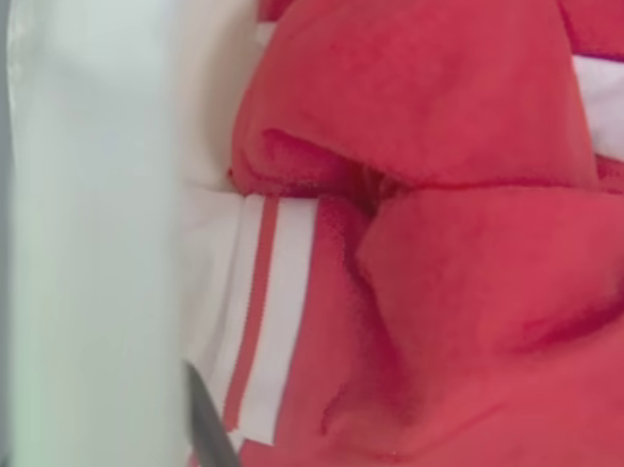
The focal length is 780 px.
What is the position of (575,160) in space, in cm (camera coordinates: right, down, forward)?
(5.4, -1.5, 18.2)

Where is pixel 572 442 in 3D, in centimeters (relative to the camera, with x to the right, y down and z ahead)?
(5.5, 4.5, 17.6)

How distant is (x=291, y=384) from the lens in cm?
17.5

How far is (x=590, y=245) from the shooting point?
17.5 cm

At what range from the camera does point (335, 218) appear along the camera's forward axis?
18.3cm

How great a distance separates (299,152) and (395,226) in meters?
0.033

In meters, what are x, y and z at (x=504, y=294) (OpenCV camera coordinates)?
(0.037, 0.012, 0.165)

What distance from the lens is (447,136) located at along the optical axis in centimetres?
17.2

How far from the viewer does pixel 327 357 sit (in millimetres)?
176

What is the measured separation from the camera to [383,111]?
17.4 cm

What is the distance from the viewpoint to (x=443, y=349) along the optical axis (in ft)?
0.528

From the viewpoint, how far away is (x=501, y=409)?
163 mm

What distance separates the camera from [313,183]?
0.192 meters

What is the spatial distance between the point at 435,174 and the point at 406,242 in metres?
0.015
